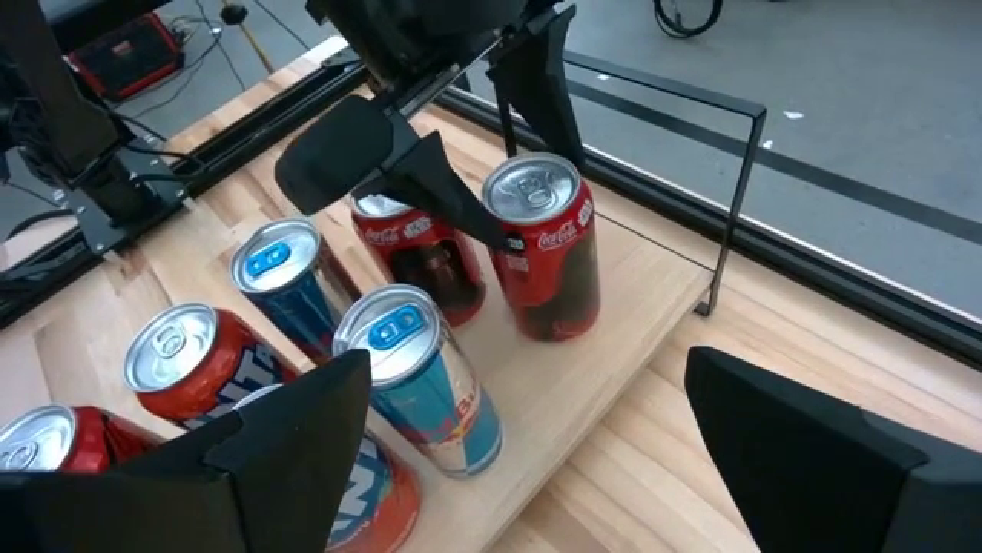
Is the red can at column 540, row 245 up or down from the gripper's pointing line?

down

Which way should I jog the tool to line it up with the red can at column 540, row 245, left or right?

right

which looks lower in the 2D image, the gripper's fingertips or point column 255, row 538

point column 255, row 538

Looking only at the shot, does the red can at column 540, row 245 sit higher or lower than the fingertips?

higher

